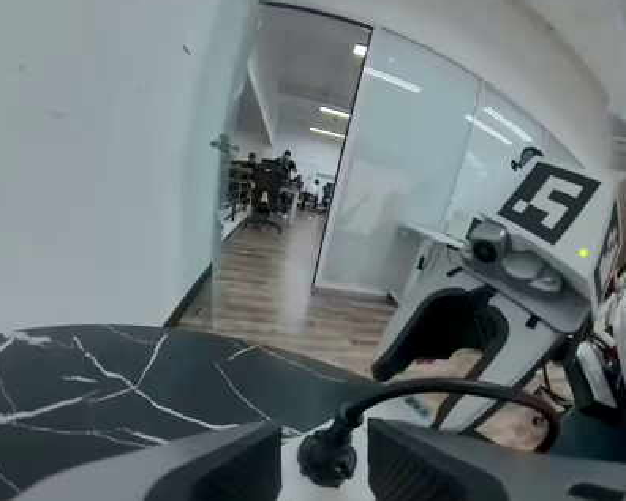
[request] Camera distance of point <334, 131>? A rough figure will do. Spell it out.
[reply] four hundred ten centimetres
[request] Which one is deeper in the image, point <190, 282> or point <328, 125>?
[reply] point <328, 125>
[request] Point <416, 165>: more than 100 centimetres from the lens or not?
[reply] yes
